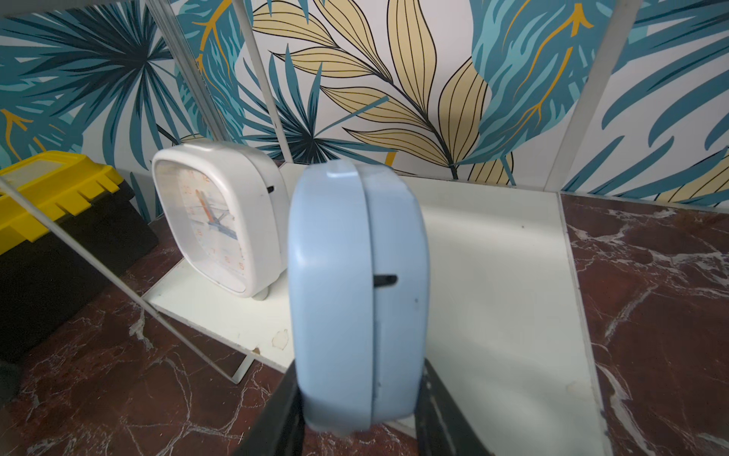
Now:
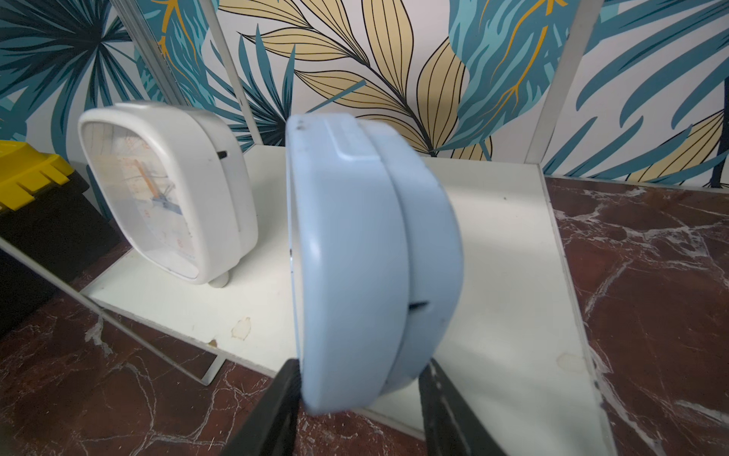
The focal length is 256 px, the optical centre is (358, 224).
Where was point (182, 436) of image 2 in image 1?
[214, 429]
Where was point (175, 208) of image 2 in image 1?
[230, 233]
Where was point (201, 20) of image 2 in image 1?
[236, 39]
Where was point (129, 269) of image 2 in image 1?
[182, 279]
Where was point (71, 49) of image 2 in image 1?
[122, 68]
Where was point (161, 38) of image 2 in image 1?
[198, 56]
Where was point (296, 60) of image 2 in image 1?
[322, 77]
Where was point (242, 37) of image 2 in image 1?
[272, 55]
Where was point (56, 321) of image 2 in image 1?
[104, 315]
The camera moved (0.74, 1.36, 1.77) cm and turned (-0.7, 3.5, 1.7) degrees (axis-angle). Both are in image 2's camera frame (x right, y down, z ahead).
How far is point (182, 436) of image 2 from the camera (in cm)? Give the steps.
Same point in image 1: (214, 429)
Lens distortion: small, but non-square pixels can throw off triangulation
Depth by eye ~ 24.9 cm
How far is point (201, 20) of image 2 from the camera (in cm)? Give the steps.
Same point in image 1: (236, 39)
Lens distortion: small, but non-square pixels can throw off triangulation
Depth by eye ~ 53.4 cm
